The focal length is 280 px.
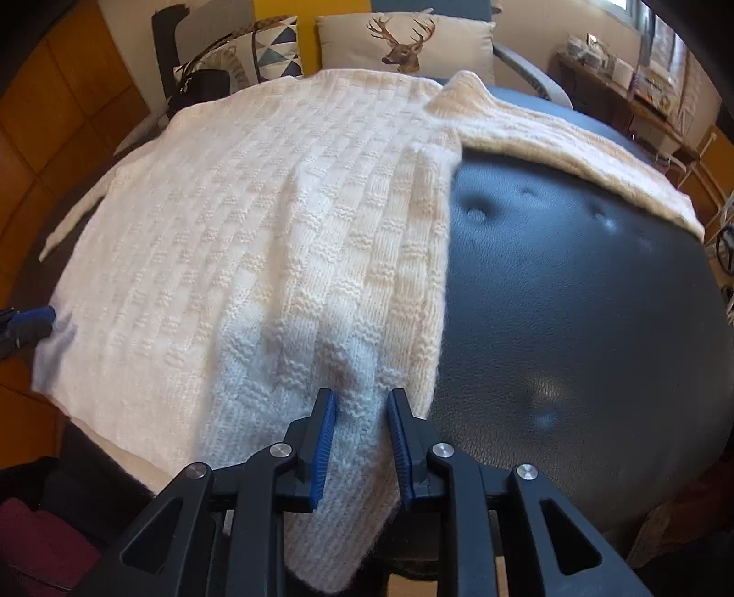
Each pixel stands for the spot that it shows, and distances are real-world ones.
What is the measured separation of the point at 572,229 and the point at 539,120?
0.20m

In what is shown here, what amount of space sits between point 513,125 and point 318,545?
0.42 meters

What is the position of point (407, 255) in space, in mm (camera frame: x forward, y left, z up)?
(170, -29, 41)

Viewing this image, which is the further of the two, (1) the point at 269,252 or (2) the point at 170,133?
(2) the point at 170,133

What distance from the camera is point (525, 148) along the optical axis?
8.61 inches

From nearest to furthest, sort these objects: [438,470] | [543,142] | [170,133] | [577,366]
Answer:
[438,470] < [577,366] < [543,142] < [170,133]

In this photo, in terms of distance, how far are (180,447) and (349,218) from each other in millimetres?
185

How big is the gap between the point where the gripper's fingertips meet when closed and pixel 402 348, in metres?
0.03

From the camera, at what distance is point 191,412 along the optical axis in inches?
5.55

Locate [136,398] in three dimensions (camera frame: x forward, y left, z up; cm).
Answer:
(14.5, 15.4, -5.2)

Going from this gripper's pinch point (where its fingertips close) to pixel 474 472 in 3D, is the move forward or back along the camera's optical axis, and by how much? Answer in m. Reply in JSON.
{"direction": "back", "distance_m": 0.061}

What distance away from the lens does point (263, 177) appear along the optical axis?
8.78 inches

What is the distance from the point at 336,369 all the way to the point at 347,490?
0.196 ft

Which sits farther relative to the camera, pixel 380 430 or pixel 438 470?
pixel 380 430

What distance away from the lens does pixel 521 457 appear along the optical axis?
0.417ft

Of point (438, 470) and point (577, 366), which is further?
point (577, 366)

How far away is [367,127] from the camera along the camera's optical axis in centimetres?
24.6

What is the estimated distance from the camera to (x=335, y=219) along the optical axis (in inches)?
7.39

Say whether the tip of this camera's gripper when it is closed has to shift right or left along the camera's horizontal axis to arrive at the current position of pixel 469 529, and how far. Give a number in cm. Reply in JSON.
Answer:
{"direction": "right", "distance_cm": 2.4}

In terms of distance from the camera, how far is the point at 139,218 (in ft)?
0.76

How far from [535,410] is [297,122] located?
355 mm

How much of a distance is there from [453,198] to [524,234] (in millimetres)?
64

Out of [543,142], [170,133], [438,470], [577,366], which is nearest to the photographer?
[438,470]

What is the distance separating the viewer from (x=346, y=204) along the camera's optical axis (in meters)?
0.20

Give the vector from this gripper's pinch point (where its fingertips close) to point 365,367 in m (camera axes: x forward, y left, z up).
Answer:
(0.010, -0.001, 0.014)

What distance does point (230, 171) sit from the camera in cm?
23.6

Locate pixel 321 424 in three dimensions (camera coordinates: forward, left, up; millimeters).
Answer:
(98, 14, -37)
